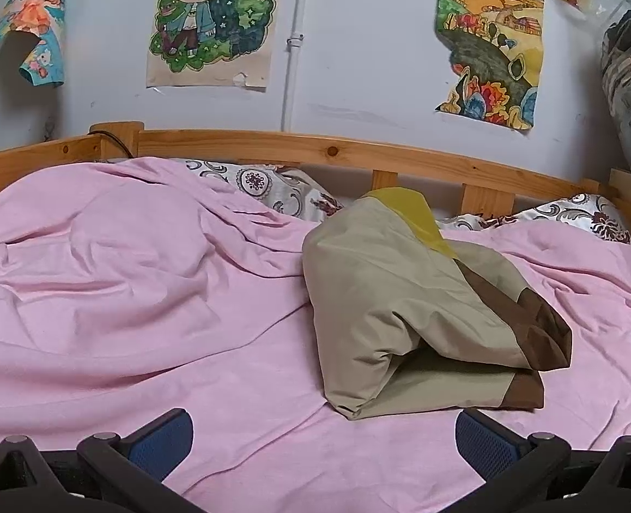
pixel (286,368) depth value (inches) = 15.5
pixel (436,256) depth value (inches) = 18.7
pixel (113,423) depth value (inches) = 9.7
pixel (313,267) depth value (inches) = 18.3
pixel (589,138) depth value (inches) = 32.3
